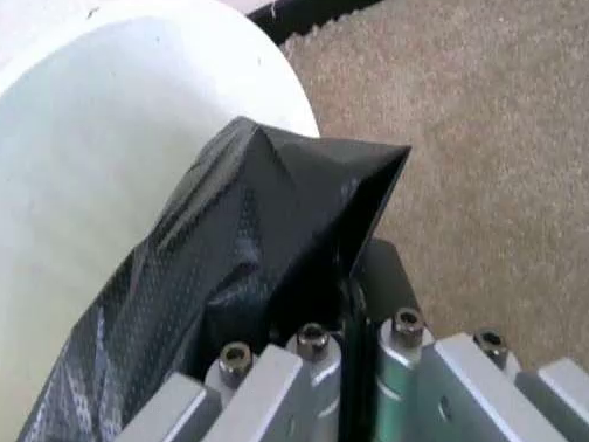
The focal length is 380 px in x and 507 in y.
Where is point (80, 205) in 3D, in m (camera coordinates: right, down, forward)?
(-0.169, -0.009, 0.296)

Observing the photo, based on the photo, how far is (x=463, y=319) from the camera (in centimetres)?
38.2

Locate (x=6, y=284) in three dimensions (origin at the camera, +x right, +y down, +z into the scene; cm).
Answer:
(-20.3, 3.4, 26.2)

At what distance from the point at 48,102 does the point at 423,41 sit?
439 mm

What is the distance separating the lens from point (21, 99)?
244mm

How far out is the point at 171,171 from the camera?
31.9cm

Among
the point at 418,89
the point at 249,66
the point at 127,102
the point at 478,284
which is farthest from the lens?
the point at 418,89

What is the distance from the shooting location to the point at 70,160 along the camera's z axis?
278 mm

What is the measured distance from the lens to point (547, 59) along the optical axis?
0.46m

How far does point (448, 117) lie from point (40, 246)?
1.420 ft

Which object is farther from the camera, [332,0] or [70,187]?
[332,0]

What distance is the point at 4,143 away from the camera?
9.78 inches

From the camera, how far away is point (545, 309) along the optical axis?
36.6cm

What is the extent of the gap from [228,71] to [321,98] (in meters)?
0.30

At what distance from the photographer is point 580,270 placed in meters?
0.37

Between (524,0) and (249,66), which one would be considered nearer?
(249,66)

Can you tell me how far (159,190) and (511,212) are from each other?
357mm

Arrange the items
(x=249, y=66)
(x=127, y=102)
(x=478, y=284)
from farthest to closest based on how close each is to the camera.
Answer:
(x=478, y=284) → (x=127, y=102) → (x=249, y=66)

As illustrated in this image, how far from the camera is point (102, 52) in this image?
9.70 inches

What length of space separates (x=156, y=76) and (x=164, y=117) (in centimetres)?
2.9

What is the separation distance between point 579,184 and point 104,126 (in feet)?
1.49

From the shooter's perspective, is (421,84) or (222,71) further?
(421,84)

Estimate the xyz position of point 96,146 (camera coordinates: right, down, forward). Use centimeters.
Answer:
(-14.9, -4.2, 28.2)
